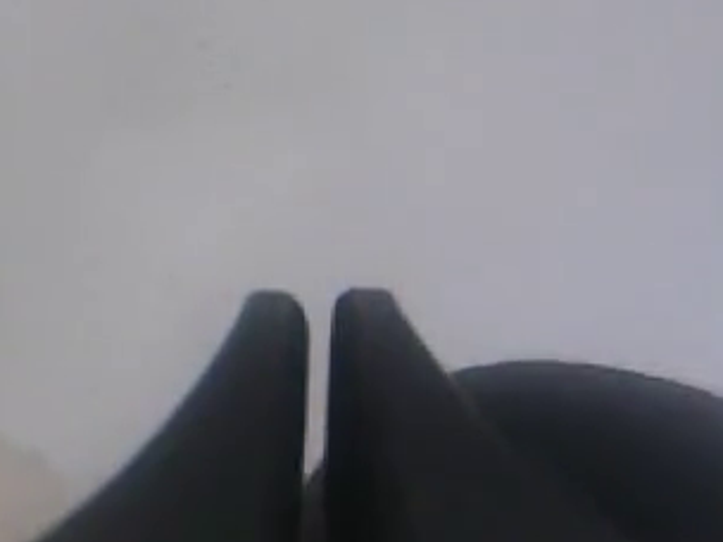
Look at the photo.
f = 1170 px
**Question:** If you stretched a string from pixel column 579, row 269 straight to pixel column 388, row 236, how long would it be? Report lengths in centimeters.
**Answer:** Roughly 11.4 cm

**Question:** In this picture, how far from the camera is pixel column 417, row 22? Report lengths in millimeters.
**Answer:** Roughly 635 mm

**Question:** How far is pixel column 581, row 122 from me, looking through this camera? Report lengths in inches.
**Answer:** Roughly 26.0 in

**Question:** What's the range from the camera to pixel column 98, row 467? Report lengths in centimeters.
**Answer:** Roughly 82.5 cm

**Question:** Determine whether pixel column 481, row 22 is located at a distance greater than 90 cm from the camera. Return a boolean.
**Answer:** False

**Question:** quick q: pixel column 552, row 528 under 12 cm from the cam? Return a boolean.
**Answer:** True

